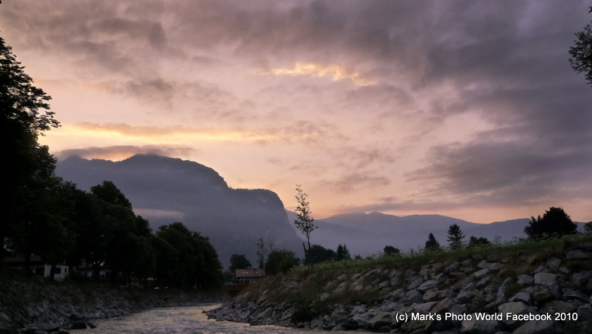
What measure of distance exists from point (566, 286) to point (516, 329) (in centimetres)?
418

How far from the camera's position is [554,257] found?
70.2 ft

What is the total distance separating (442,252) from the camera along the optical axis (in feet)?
95.8

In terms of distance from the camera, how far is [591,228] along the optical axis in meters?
23.8

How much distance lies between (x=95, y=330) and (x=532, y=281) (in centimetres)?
3235

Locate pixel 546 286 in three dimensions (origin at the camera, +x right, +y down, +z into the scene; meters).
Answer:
(13.19, 6.28, 19.42)

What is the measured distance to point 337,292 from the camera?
1228 inches

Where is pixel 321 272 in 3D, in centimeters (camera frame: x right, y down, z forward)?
(270, 1131, 3956)

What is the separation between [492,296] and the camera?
811 inches

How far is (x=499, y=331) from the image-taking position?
1753 cm

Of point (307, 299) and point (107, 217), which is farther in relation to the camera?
point (107, 217)

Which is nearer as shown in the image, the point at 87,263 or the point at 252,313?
the point at 252,313

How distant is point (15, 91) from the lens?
105 ft

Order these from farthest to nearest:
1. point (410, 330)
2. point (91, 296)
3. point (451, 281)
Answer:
1. point (91, 296)
2. point (451, 281)
3. point (410, 330)

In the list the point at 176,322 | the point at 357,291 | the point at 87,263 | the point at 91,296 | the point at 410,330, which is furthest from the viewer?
the point at 87,263

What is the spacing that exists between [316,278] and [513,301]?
71.0 feet

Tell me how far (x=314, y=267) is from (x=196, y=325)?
52.3 feet

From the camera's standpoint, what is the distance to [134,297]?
71812 millimetres

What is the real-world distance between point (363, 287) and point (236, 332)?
34.4ft

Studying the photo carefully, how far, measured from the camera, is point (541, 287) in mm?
19391

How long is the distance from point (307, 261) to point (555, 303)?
30.2 meters

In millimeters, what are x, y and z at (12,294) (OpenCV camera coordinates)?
(-24162, 10837, 31359)

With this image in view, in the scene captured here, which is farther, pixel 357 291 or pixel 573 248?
pixel 357 291
